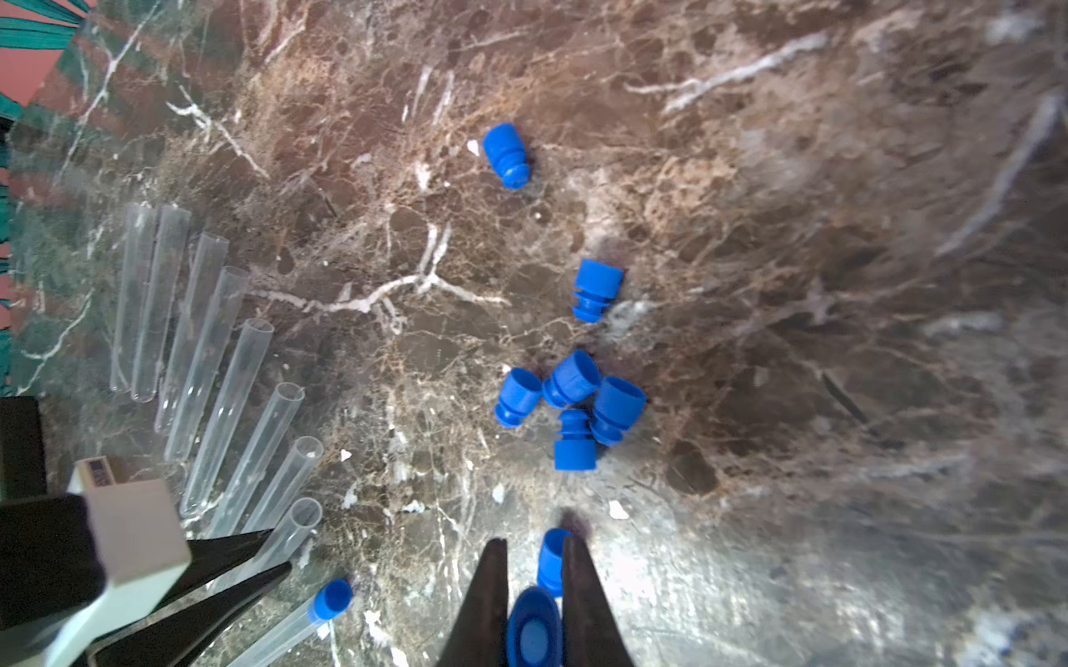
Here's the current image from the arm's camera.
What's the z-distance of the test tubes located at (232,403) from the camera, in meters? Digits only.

0.254

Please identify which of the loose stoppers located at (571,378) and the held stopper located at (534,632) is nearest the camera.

held stopper

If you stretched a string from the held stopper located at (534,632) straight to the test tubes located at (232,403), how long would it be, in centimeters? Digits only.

27.4

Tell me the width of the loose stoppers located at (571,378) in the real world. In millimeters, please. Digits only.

15

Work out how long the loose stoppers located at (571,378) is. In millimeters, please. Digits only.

22

